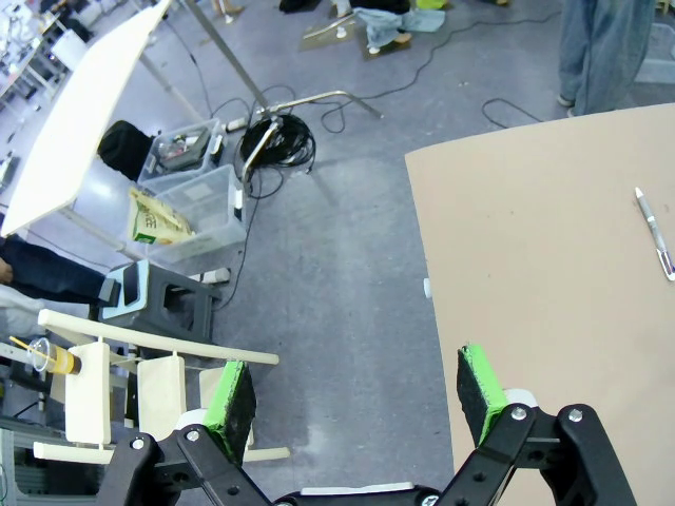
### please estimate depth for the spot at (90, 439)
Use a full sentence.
The spot at (90, 439) has a depth from the camera of 82.3 cm.

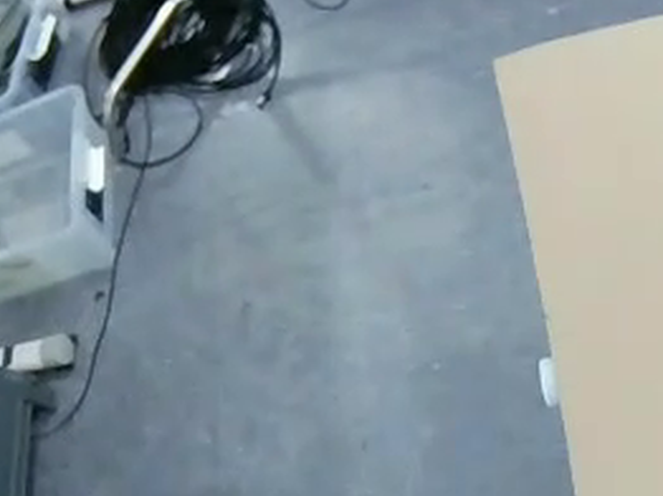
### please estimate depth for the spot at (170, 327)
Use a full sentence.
The spot at (170, 327) has a depth from the camera of 165.0 cm.

